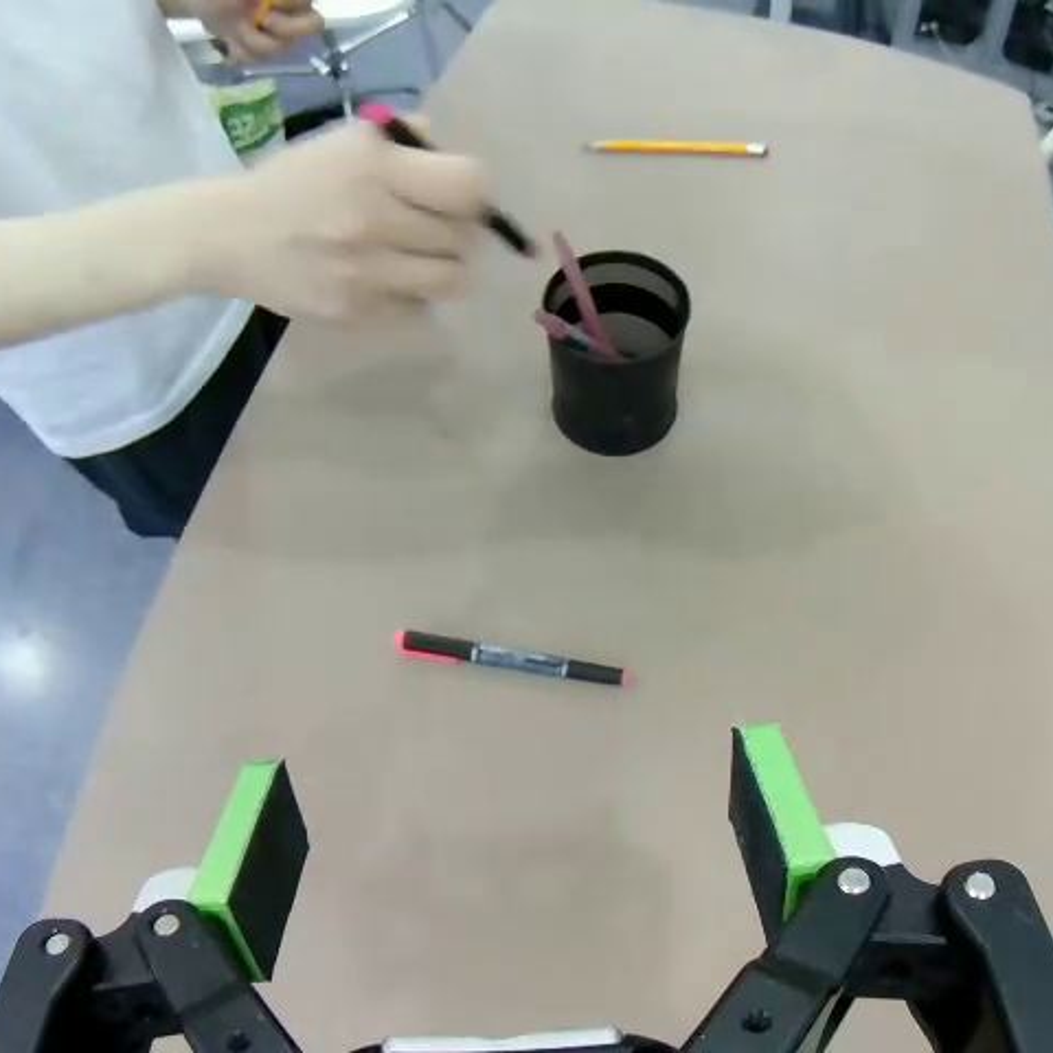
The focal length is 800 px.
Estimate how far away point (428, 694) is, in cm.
45.3
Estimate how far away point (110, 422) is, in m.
0.665
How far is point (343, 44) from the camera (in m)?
1.949
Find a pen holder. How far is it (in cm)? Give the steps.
Pixel: (615, 404)
Edges: (603, 455), (629, 252)
Span in pixels = sqrt((629 - 603)^2 + (455 - 252)^2) = 205 px
Physical span ≈ 12.6 cm
Distance = focal length * physical span / span in pixels = 800 * 12.6 / 205 = 49.2 cm
